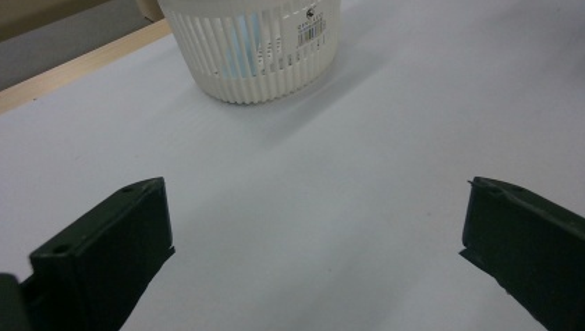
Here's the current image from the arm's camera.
Work out how far the slatted basket near [255, 46] is from the camera's viewpoint.
22.5 centimeters

Depth comparison between the point at [520, 308] and the point at [238, 98]: which is farther?
the point at [238, 98]

how far away is the point at [261, 270] from the camera in this shot
17.9 centimeters

closer one? the point at [393, 235] / the point at [63, 31]
the point at [393, 235]

What is the depth value of the point at [488, 244]?
7.3 centimeters

What's the camera depth reading for the point at [378, 135]?
23.9 centimeters

